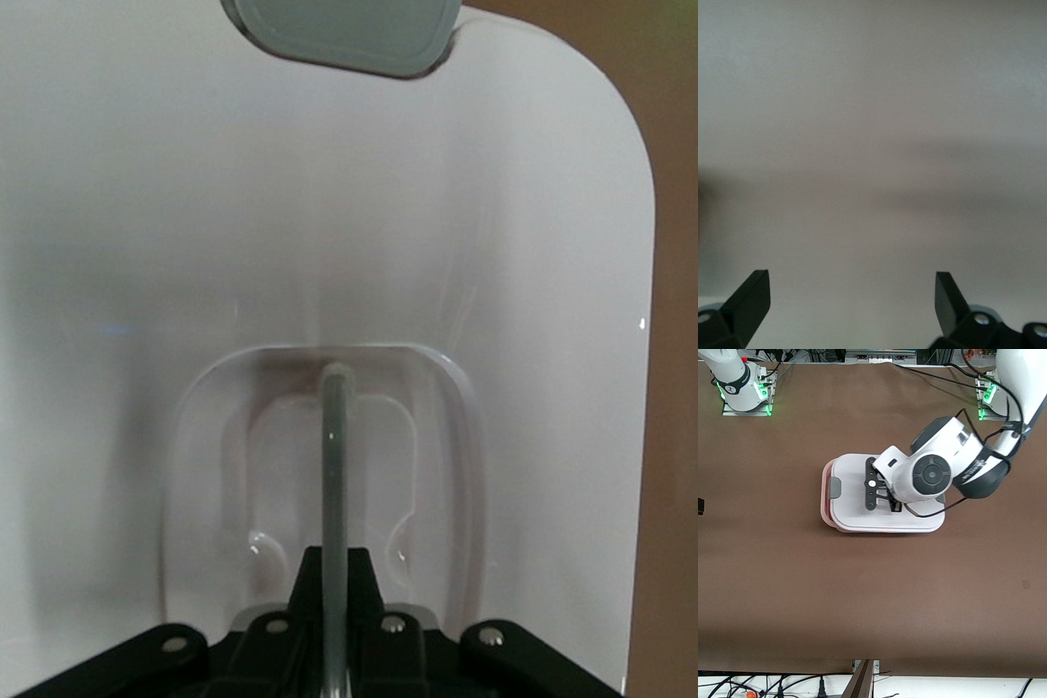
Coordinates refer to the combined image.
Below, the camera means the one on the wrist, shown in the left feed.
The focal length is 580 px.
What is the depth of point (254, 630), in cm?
11.6
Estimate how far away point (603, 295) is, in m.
0.201
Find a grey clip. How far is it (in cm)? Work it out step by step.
Location: (338, 28)
Opposite edges: (248, 40), (452, 40)
Size in pixels = 452 - 248 = 204 px
Actual size ≈ 6.4 cm
Distance = focal length · actual size / size in pixels = 580 · 6.4 / 204 = 18.2 cm
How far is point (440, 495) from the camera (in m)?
0.204
